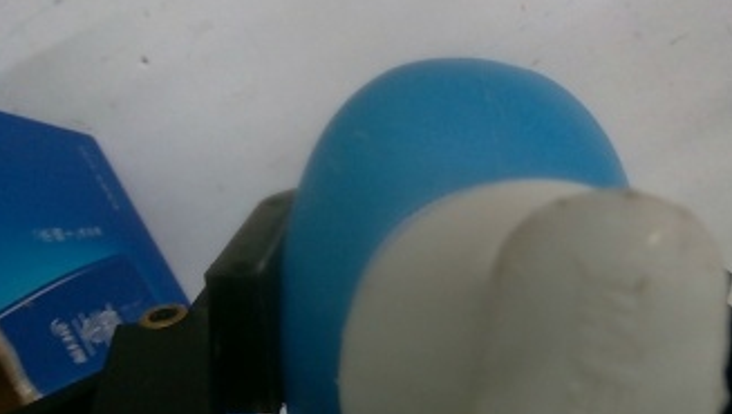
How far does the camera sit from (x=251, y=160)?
13.35 inches

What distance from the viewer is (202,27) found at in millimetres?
337

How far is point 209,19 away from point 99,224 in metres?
0.154

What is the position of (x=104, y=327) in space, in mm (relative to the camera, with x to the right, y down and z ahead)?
(-126, 58, 241)

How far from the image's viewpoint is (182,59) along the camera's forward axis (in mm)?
338

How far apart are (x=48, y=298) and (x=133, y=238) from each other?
0.334 ft

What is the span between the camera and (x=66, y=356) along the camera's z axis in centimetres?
20.9

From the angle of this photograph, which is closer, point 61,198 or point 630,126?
point 61,198

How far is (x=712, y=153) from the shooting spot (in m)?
0.334

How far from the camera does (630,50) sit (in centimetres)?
33.3

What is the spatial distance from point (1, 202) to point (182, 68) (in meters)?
0.153

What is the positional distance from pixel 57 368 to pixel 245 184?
0.165 meters

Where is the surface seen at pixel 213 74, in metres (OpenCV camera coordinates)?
(-0.103, -0.090, 0.338)

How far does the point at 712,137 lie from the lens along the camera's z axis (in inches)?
13.15

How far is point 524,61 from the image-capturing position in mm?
335

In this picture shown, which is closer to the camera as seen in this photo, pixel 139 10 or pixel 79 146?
pixel 79 146

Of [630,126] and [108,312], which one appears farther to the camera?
[630,126]
